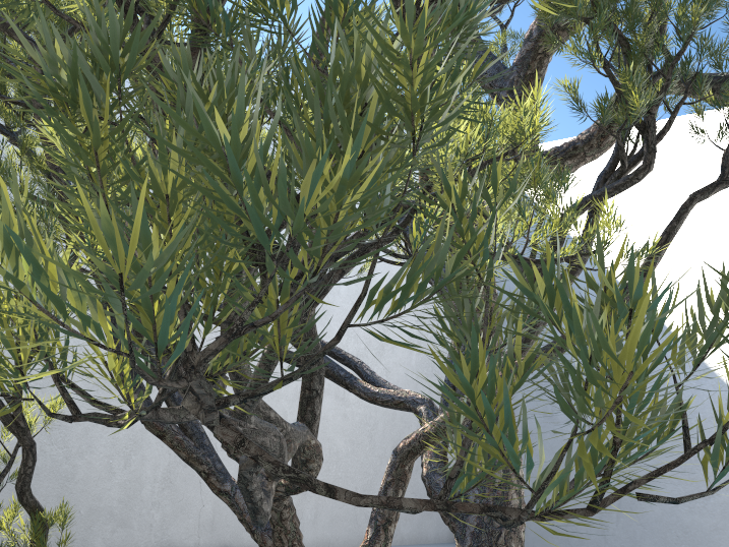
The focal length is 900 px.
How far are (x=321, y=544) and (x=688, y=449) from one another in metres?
5.30

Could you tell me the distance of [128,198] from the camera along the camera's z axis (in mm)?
265

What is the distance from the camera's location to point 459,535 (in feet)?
6.38

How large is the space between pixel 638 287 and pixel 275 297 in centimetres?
11

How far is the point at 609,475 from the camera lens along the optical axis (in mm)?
300

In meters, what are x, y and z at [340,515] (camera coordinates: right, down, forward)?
(-0.15, 1.50, 5.47)

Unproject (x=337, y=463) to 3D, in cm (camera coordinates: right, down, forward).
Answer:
(-17, 117, 548)

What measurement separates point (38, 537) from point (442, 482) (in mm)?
883

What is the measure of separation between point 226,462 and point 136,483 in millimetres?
551

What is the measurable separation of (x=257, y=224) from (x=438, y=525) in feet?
20.0

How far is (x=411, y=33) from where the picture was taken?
275 mm

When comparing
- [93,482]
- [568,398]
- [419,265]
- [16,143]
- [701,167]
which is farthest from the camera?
[701,167]

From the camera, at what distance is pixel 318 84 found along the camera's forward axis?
305 millimetres

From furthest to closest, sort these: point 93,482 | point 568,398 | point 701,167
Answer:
point 701,167 > point 93,482 > point 568,398

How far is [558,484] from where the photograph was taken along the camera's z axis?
0.30m

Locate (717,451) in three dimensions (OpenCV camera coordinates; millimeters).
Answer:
(126, 63, 316)

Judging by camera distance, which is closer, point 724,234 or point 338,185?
point 338,185

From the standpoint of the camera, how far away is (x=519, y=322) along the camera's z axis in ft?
1.13

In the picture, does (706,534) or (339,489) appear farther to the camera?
(706,534)

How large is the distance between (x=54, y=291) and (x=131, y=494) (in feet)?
15.2

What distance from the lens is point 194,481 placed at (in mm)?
4807

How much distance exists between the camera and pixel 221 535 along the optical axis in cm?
489

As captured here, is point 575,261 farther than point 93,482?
No
